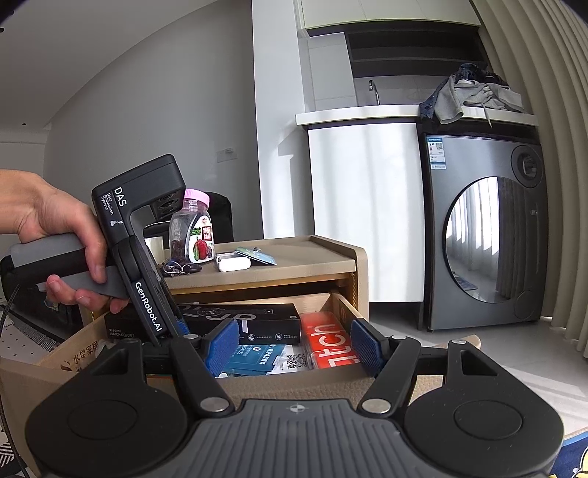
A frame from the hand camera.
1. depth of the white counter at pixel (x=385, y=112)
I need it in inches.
38.0 in
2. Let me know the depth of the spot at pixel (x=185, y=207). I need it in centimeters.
41.7 cm
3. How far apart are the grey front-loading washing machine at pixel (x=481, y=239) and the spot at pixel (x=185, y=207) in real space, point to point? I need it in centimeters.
104.4 cm
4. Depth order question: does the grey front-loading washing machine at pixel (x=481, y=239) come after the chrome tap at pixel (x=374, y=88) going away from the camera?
No
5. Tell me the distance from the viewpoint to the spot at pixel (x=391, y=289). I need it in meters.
1.103 m
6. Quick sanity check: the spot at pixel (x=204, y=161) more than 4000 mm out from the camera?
No
